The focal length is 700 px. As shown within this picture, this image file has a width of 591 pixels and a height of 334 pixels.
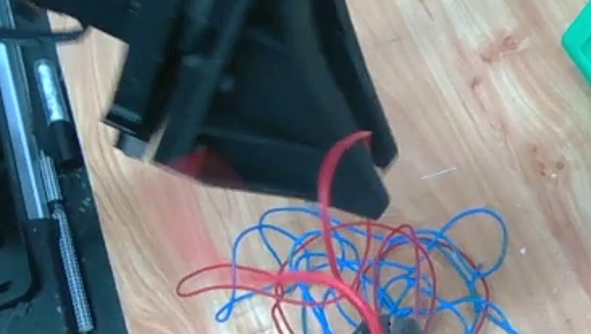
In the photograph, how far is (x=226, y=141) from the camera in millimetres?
248

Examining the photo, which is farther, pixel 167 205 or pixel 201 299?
pixel 167 205

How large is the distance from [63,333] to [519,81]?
1.060 ft

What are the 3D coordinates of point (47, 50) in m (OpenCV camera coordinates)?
(-0.177, -0.083, 0.559)

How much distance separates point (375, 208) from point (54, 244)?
0.285 meters

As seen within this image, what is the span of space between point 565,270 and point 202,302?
0.712 ft

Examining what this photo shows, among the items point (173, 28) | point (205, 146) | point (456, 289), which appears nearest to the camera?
point (173, 28)

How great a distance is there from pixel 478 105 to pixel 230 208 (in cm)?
17.0

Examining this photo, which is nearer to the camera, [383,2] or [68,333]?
[68,333]

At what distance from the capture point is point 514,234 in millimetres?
391

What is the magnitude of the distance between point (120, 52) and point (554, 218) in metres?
0.324

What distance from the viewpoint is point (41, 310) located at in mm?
457

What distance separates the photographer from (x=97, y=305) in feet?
1.519

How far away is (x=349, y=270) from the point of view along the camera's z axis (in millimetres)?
410

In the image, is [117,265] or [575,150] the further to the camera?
[117,265]

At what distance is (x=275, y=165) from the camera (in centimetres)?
25.6

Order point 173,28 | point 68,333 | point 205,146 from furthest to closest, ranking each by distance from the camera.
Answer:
point 68,333
point 205,146
point 173,28

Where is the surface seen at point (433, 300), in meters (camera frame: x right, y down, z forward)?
(0.080, 0.077, 0.388)

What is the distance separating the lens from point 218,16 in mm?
209

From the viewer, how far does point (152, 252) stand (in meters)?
0.453

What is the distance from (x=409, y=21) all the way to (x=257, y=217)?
16.6 cm

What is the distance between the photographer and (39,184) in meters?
0.505

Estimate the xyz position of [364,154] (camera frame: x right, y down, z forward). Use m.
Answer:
(0.025, -0.004, 0.249)
